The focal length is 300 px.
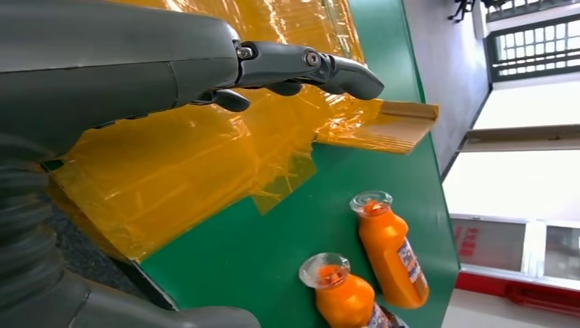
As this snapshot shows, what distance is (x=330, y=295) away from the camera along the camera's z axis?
1.411ft
